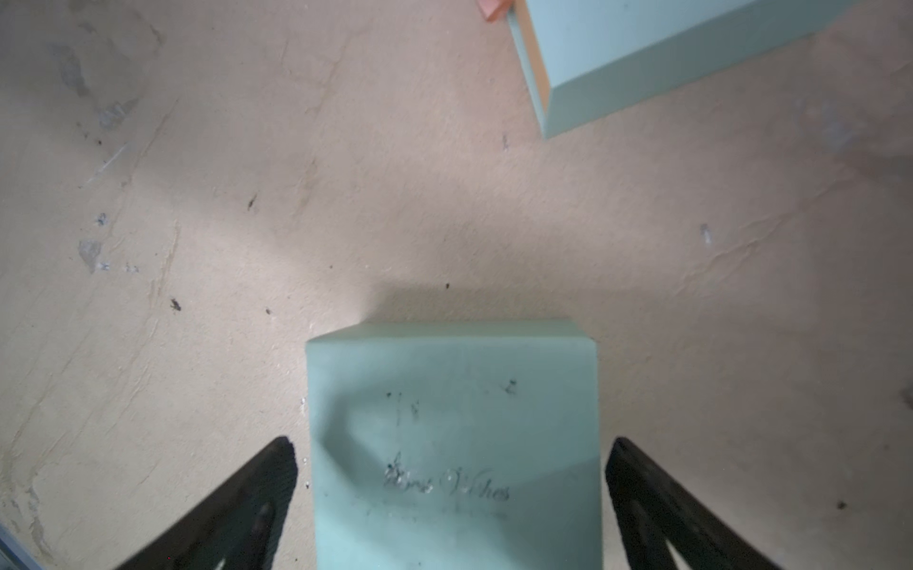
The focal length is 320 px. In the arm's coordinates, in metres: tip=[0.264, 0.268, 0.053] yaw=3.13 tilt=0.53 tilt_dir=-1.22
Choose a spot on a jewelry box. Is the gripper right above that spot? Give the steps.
Jewelry box: at (454, 394)
Where the gripper would land: (453, 465)
Offset right in the image: about 0.000 m
Offset up in the image: about 0.019 m
Image right, in the arm's axes = (cos(yaw), sin(yaw)) = (cos(3.13), sin(3.13)) = (-1.000, 0.012)
Image up, in the arm's axes = (-sin(yaw), cos(yaw)) = (-0.012, -1.000)
Move = offset right * image right + offset up * image up = 0.000 * (-1.000, 0.012) + 0.019 * (-0.012, -1.000) = (0.000, -0.019) m
Goal = tip + move = (0.264, 0.268) + (0.000, -0.019) = (0.264, 0.249) m
Length of the move = sqrt(0.000^2 + (-0.019)^2) = 0.019 m
Lined up (within 0.02 m)? 0.019 < 0.02, so yes
